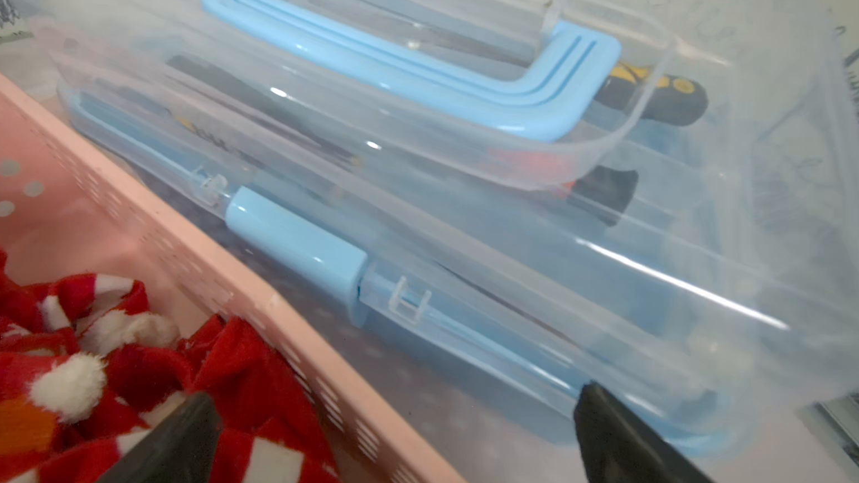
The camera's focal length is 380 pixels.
[request] Moving forward 0.2 meters along where it's aimed, does the hand stay short of the pink basket at 29,186?
[reply] No
[request] Seen from my wrist camera, is the pink basket at 29,186 above or below my line, and how far in meters?
[reply] up by 0.011
[request] gripper has to go right for the pink basket at 29,186?
[reply] No
